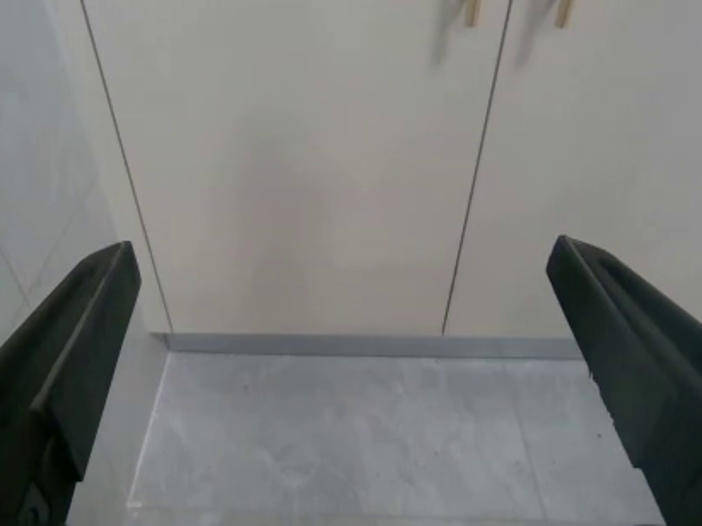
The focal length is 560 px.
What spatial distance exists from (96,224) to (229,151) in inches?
7.02

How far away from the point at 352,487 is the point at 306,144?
475 mm

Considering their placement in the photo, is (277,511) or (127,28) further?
(277,511)

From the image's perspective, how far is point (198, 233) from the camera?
0.708m

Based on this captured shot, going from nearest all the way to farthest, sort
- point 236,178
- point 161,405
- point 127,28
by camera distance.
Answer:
point 127,28
point 236,178
point 161,405

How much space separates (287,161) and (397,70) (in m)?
0.157

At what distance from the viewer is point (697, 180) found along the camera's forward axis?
2.263ft

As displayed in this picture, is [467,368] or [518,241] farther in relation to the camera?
[467,368]

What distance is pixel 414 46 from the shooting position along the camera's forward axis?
56.8 centimetres

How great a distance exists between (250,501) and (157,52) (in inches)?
22.86

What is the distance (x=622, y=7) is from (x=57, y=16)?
54.1cm

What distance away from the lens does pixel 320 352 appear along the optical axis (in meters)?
0.947

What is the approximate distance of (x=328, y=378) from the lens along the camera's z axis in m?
0.915

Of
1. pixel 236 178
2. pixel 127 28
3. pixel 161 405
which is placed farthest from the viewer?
pixel 161 405

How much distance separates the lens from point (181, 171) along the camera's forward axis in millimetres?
649

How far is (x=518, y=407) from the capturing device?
2.939 feet

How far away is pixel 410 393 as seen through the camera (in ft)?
2.962

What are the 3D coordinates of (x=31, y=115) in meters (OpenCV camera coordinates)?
(-0.294, -0.136, 0.493)

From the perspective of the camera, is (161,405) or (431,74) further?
(161,405)

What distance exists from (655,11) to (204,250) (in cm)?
55.6

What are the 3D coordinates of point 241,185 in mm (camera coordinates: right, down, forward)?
(-133, -92, 664)

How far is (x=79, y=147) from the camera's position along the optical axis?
58.6 centimetres

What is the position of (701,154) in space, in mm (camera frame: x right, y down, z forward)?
(393, -122, 667)
